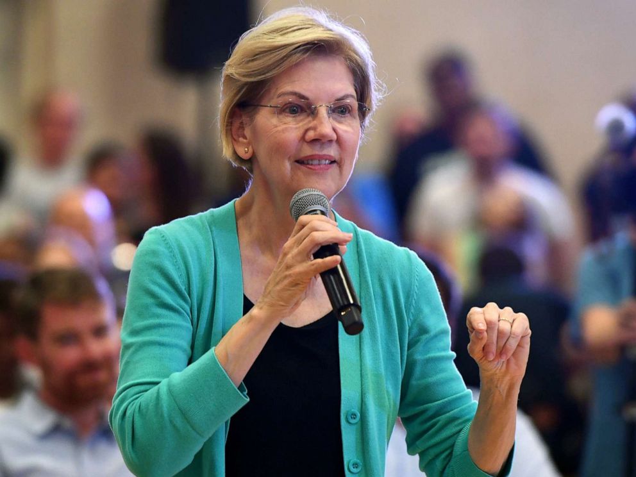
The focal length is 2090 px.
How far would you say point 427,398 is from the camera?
4.09 meters

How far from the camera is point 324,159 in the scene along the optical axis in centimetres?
387

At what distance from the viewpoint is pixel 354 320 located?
10.9ft

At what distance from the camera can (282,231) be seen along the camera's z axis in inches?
162

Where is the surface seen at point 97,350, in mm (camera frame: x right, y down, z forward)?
(-691, 351, 6551)

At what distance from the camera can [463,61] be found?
13766mm

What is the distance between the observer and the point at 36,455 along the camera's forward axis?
21.4 ft

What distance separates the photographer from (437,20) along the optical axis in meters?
16.8

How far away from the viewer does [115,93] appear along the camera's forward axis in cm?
1708

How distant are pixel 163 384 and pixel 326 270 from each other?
352 mm

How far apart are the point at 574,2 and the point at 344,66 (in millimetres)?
12368

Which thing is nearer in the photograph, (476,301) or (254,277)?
(254,277)

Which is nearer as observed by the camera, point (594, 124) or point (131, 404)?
point (131, 404)

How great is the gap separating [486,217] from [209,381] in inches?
293

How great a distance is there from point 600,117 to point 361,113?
341cm

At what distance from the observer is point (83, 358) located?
6.56 m

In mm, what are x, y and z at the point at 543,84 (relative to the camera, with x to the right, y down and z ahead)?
(1776, -1206, 16406)

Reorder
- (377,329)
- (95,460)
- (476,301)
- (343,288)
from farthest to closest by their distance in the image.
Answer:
(476,301) > (95,460) > (377,329) > (343,288)

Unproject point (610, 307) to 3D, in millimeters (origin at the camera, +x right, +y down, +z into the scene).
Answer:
(1119, 263, 7980)

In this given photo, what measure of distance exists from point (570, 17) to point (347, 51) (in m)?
12.4

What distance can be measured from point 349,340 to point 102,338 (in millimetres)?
2754

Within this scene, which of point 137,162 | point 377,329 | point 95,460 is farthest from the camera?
point 137,162

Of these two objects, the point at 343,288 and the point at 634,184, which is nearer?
the point at 343,288
